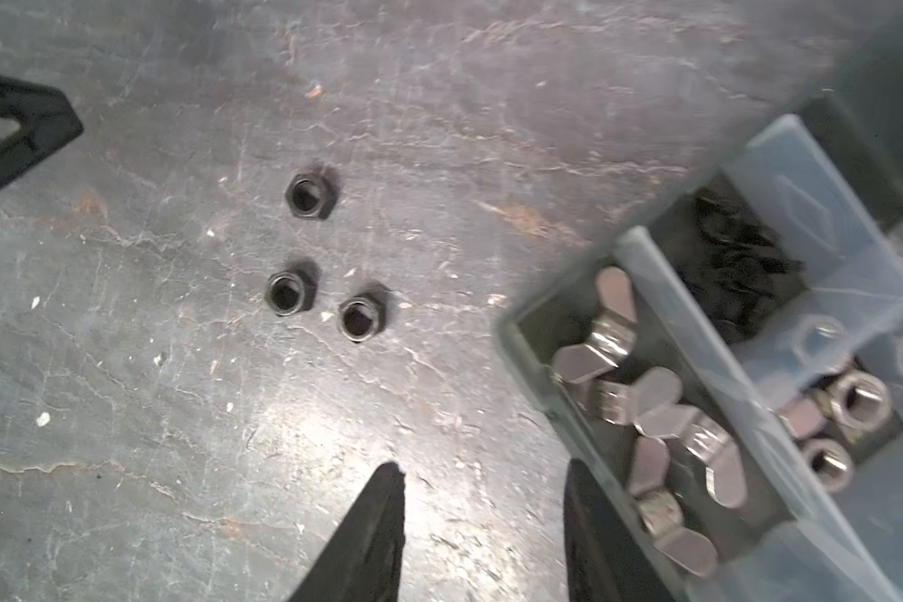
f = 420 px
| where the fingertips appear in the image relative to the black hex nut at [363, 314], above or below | Below |
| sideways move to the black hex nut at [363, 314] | Left: 63 millimeters |
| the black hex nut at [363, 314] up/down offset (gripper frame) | Down: 32 millimeters |
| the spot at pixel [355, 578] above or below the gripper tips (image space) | Below |
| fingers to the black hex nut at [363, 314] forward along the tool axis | 117 millimeters |
